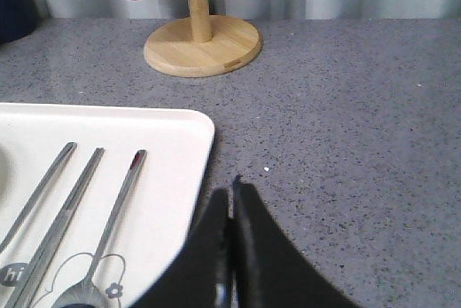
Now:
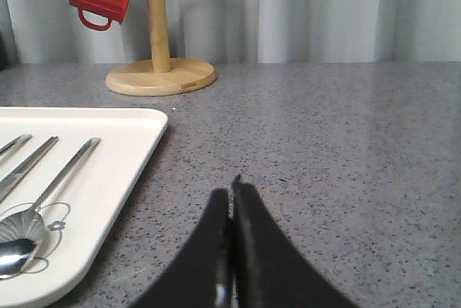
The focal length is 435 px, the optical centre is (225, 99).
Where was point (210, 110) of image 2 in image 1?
[258, 103]
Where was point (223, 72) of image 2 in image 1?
[268, 35]
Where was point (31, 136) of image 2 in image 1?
[76, 145]
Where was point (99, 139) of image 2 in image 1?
[145, 153]
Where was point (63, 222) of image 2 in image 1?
[120, 285]
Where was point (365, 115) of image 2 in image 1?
[431, 117]
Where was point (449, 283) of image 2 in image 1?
out of view
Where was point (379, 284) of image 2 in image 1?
out of view
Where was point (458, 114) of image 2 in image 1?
out of view
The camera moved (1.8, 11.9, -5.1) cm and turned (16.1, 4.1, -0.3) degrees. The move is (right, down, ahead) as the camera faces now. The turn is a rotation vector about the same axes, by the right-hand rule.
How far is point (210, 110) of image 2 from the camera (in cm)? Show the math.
In image 1: (258, 103)
Lens distortion: small
Corrected for the turn = (258, 103) rotated by (-16.1, -4.1, 0.3) degrees = (227, 229)
Disparity in y = 229 - 110 = 119 px
Pixels from centre = 229 - 99 = 130 px
Depth = (focal length × move down - pixels from centre × move ahead) / disparity = (435 × 11.9 - 130 × (-5.1)) / 119 = (5176.5 - (-663)) / 119 = 5839.5 / 119 = 49.1 cm
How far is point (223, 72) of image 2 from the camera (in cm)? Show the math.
In image 1: (268, 35)
Lens distortion: small
Corrected for the turn = (268, 35) rotated by (-16.1, -4.1, 0.3) degrees = (237, 158)
Disparity in y = 158 - 72 = 86 px
Pixels from centre = 158 - 99 = 59 px
Depth = (focal length × move down - pixels from centre × move ahead) / disparity = (435 × 11.9 - 59 × (-5.1)) / 86 = (5176.5 - (-300.9)) / 86 = 5477.4 / 86 = 63.7 cm
